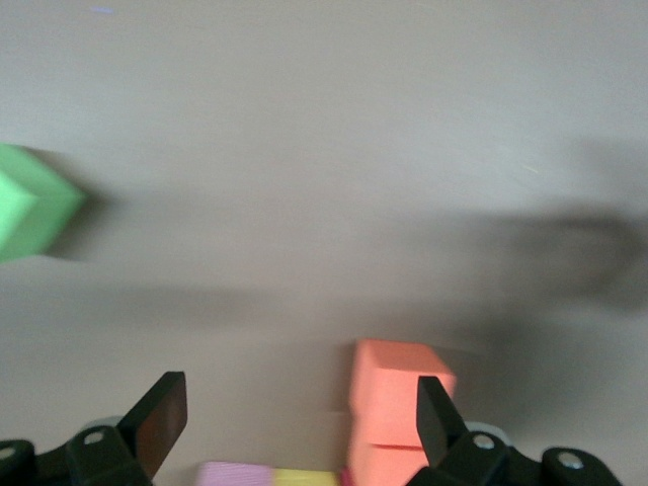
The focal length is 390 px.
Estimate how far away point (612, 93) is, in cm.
33.0
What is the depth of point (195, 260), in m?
0.318
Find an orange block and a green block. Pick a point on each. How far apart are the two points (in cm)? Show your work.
Orange block: pixel (388, 367), depth ≈ 29.1 cm
Green block: pixel (38, 201), depth ≈ 26.2 cm
Gap in the image plane ≈ 26.7 cm
Depth gap = 29.1 - 26.2 = 2.9 cm
Total distance = √(gap in the image plane² + depth gap²) = √(26.7² + 2.9²) = 26.9 cm
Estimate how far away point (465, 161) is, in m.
0.327
